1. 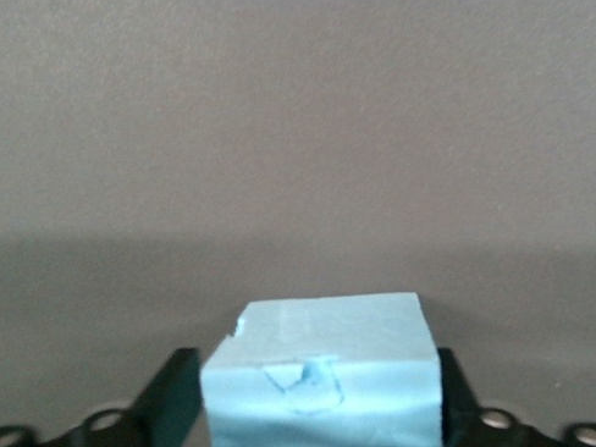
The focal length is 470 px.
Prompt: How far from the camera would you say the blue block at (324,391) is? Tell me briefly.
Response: About 12.0 cm.

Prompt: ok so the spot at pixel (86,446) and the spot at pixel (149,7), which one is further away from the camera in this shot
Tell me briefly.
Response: The spot at pixel (149,7).

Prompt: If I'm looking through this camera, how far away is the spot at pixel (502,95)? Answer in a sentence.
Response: Its depth is about 15.7 cm.

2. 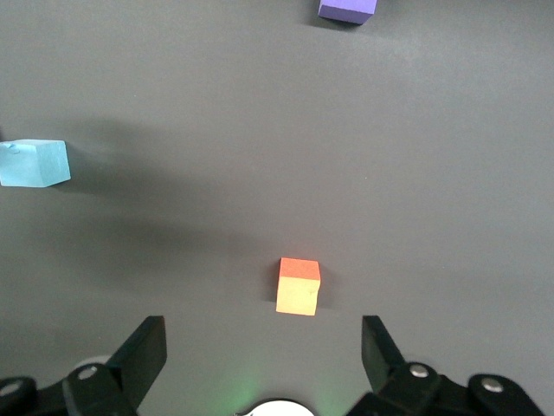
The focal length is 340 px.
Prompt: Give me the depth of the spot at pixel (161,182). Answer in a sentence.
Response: The camera is 51.5 cm from the spot at pixel (161,182).

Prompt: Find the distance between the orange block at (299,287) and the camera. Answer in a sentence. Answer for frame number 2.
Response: It's about 49.6 cm away.

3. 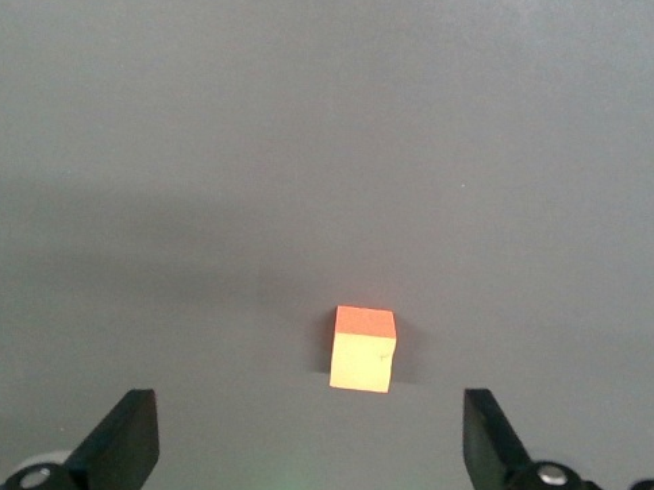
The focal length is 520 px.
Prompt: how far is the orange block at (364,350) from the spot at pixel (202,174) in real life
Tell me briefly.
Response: Estimated: 24.1 cm.

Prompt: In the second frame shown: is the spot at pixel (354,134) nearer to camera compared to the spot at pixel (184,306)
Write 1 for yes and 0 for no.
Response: 1

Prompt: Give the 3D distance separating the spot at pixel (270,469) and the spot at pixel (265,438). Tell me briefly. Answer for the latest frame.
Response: About 4.5 cm.

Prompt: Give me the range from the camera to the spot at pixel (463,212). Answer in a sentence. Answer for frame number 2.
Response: It's roughly 51.5 cm from the lens.

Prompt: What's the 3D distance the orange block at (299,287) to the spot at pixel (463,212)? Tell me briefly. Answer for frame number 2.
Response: Roughly 27.9 cm in a straight line.

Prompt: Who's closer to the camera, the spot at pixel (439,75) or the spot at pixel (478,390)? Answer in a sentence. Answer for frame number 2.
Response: The spot at pixel (478,390) is closer.

